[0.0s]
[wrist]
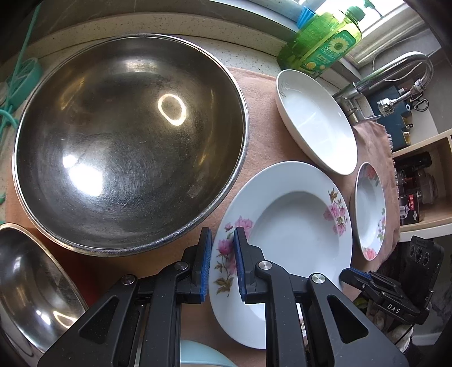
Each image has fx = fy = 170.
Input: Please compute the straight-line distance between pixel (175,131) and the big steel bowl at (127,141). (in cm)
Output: Close to 3.3 cm.
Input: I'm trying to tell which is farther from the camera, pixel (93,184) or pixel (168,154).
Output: pixel (168,154)
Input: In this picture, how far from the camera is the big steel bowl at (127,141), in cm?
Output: Approximately 9.9 cm.
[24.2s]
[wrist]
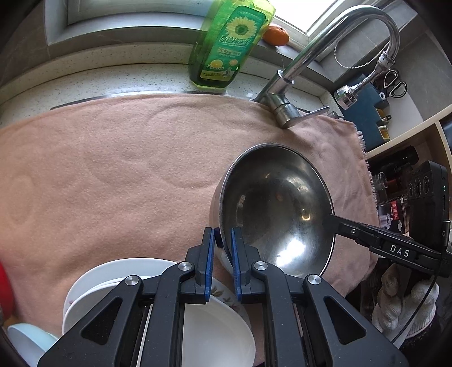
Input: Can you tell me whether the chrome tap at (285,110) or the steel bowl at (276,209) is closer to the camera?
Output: The closer one is the steel bowl.
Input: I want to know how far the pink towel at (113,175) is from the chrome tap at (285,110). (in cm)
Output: 26.7 cm
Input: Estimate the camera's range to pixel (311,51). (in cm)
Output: Looks like 17.2 cm.
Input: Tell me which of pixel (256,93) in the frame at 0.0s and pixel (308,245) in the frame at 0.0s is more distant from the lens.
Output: Pixel (256,93) in the frame at 0.0s lies farther out.
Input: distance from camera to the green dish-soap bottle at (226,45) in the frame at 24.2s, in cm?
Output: 20.5 cm from the camera.
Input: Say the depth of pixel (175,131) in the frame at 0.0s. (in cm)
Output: Pixel (175,131) in the frame at 0.0s sits about 10.9 cm away.
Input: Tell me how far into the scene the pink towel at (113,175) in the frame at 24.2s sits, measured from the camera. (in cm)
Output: The pink towel at (113,175) in the frame at 24.2s sits about 16.1 cm away.
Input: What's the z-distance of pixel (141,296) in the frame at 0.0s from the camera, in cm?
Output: It's about 6.1 cm away.
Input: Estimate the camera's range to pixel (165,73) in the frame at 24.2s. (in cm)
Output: Roughly 27.2 cm.
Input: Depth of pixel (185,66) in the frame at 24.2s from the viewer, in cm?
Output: About 29.7 cm from the camera.
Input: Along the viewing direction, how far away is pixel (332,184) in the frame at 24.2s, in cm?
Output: Looks like 30.5 cm.
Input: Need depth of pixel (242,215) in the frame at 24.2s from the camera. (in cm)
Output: I'd say 16.7 cm.
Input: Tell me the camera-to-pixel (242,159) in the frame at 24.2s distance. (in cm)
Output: 15.3 cm from the camera.
